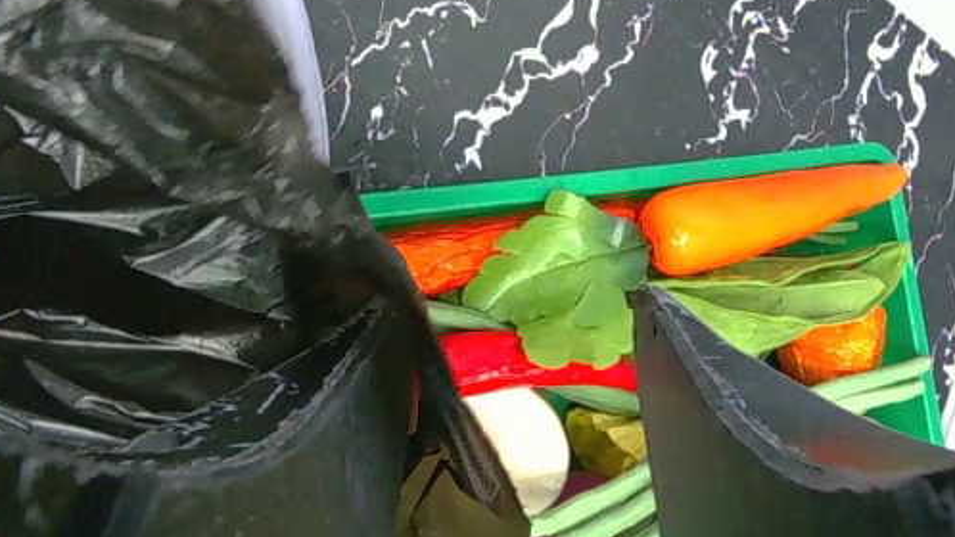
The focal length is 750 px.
- Which way is the carrot at pixel (706,225) from the fingertips, left or right, and how far?
a: 87 mm to the left
b: 87 mm to the right
- b: 87 mm to the right
- How much do the fingers need to go left or right to get in line with the leaf at pixel (766,302)?
a: 123 mm to the left
b: 123 mm to the right
- b: 123 mm to the right
- From where this photo was taken, how far away is the carrot at pixel (706,225)?
a: 376 mm
b: 47 mm
c: 188 mm
d: 94 mm
- a: 376 mm
